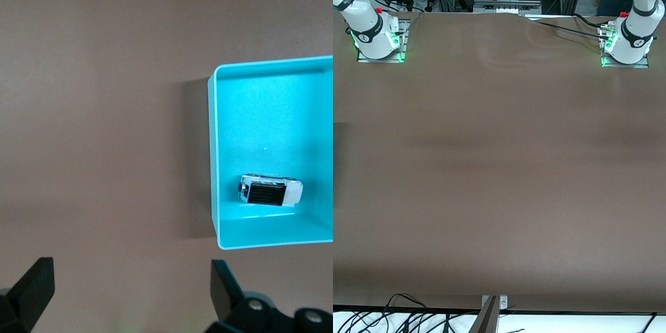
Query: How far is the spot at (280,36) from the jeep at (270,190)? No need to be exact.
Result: 29 cm
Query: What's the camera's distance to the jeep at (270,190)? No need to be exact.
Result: 51 cm
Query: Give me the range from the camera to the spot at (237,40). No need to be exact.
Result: 50 cm
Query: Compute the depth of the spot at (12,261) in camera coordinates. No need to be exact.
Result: 58 cm
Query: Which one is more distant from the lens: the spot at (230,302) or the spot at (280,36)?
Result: The spot at (280,36)
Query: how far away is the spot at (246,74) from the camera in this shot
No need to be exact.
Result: 49 cm
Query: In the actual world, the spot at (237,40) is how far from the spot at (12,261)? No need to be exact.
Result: 66 cm
